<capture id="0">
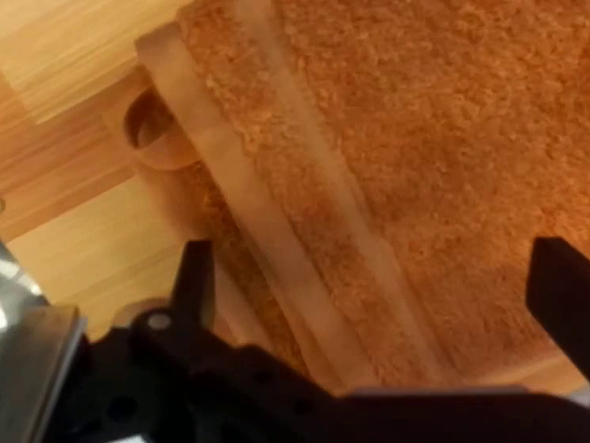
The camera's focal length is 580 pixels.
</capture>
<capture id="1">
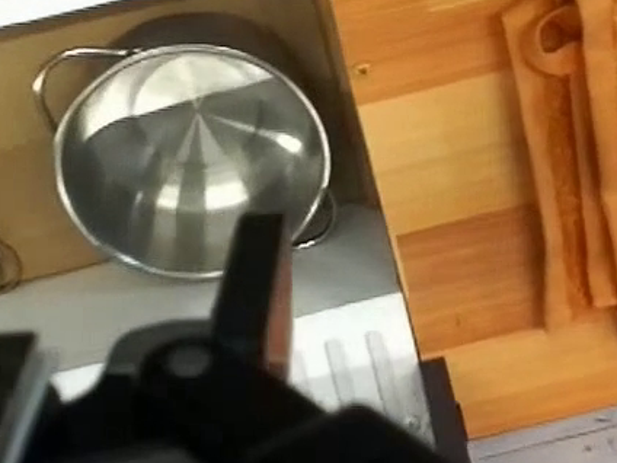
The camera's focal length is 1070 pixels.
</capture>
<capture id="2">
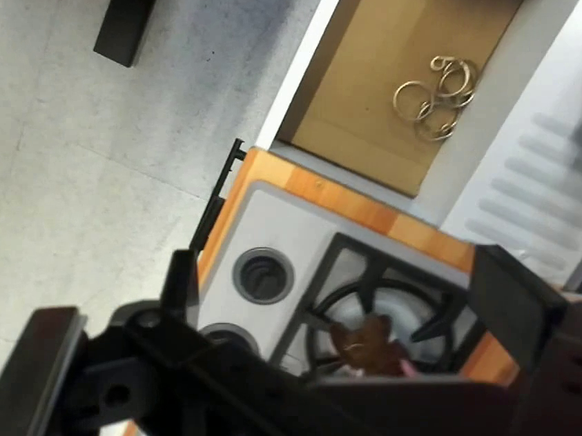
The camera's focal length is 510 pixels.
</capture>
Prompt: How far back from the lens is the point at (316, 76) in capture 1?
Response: about 50.9 centimetres

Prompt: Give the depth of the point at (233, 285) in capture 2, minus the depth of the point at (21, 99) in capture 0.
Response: 22.0 centimetres

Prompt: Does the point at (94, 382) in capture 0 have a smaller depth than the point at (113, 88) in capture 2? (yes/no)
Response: yes

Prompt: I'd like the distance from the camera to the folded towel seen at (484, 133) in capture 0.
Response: about 18.7 centimetres

